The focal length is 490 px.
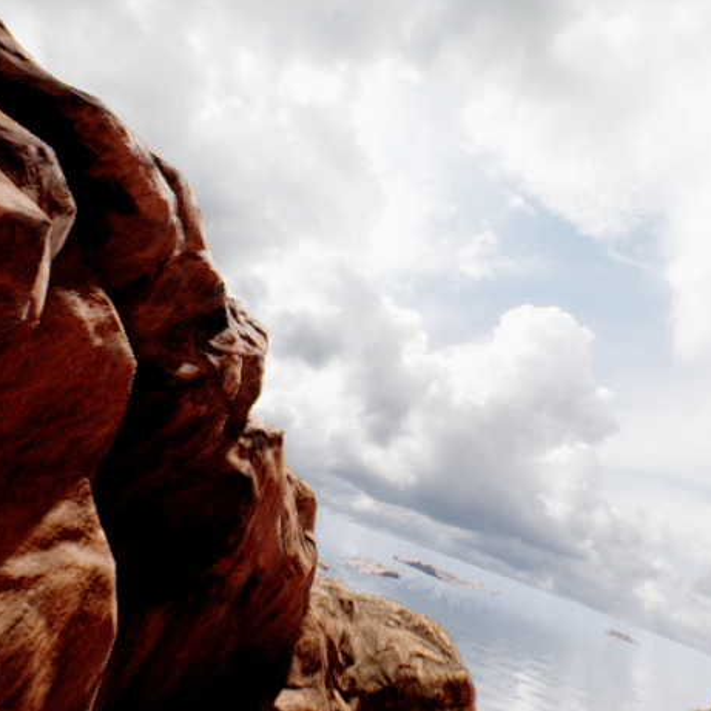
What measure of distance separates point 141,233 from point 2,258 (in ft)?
14.0

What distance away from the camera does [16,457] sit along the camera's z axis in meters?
6.11

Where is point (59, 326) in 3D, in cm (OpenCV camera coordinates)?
(-342, -37, 596)

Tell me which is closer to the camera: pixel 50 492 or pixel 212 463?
pixel 50 492

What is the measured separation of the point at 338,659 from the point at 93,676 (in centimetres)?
1259

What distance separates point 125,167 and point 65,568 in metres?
5.36

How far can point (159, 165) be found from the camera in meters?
8.38

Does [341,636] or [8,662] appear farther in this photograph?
[341,636]

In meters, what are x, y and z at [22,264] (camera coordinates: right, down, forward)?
(-2.67, -0.76, 4.12)

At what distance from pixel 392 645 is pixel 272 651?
645cm

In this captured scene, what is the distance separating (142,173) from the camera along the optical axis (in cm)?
765

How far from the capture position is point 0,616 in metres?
5.29

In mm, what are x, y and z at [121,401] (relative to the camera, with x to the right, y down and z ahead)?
(-3305, 617, 7333)

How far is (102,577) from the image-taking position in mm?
6721

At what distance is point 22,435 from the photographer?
6.10 m

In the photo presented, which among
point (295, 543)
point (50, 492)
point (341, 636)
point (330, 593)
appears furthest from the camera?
point (330, 593)

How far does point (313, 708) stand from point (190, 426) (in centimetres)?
849

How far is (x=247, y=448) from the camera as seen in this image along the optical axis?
1261cm

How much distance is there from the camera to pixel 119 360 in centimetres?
705

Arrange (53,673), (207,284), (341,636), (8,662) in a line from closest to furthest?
(8,662) < (53,673) < (207,284) < (341,636)

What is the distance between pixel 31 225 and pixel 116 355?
3.16m

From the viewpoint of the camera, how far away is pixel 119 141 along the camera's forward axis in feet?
23.8

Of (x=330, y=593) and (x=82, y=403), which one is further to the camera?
(x=330, y=593)
